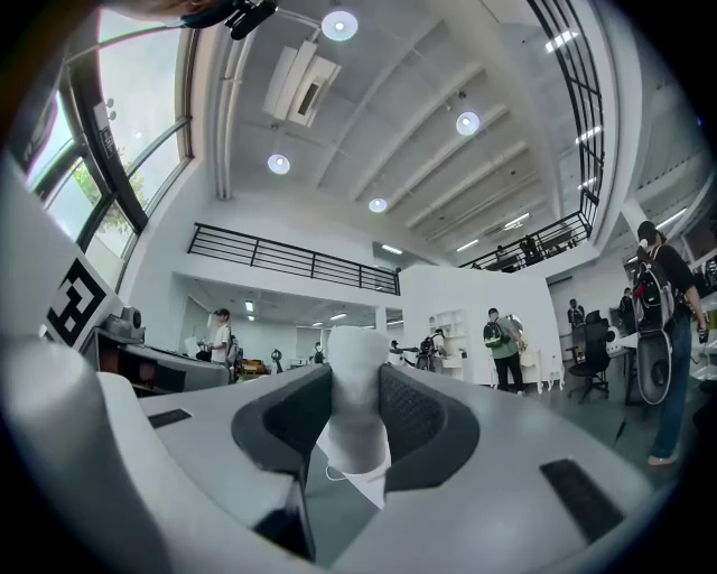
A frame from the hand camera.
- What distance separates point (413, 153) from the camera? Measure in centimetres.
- roughly 408.0 cm
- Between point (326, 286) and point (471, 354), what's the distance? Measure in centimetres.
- roughly 377.7 cm
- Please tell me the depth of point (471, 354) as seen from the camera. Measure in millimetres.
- roughly 3220 mm
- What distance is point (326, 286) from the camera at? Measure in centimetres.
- roughly 422.6 cm
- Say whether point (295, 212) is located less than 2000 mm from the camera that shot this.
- no
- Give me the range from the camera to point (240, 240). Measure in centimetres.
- roughly 348.3 cm
